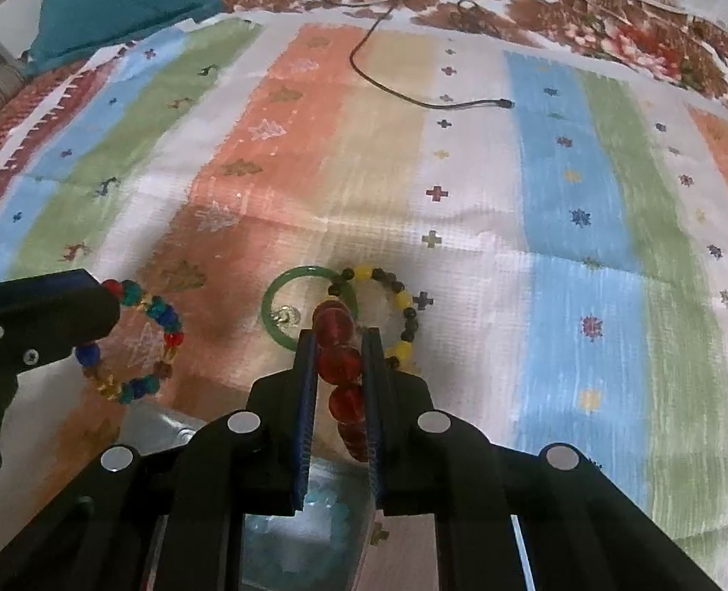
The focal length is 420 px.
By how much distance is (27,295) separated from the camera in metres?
0.09

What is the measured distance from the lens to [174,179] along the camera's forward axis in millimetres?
375

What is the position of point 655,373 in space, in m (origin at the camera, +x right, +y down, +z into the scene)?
(0.240, 0.072, 0.277)

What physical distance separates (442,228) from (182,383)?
24.4 cm

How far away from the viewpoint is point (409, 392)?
0.10 metres

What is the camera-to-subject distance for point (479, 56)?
50.9cm

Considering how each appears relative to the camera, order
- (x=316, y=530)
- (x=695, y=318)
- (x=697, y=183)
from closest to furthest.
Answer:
(x=316, y=530)
(x=695, y=318)
(x=697, y=183)

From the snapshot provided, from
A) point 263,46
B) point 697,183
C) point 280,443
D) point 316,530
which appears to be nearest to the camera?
point 280,443

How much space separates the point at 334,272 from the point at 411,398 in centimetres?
24.0

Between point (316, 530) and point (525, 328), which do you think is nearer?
point (316, 530)

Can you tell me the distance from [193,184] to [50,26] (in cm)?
64.5

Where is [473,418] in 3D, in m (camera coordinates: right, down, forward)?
(0.075, 0.085, 0.268)

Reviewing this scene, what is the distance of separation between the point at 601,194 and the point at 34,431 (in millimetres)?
562

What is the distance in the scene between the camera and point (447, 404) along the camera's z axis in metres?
0.27

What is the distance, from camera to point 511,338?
0.973ft

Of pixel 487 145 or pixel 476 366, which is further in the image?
pixel 487 145

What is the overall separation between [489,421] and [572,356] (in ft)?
0.28

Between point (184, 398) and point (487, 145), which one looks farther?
point (487, 145)

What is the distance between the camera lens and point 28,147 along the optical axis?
1.372 ft

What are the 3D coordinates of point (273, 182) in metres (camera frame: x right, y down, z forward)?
(-0.087, -0.107, 0.378)

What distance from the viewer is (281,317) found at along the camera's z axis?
0.31 m

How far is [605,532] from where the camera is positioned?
5.3 cm

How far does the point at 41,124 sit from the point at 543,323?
69.6 centimetres
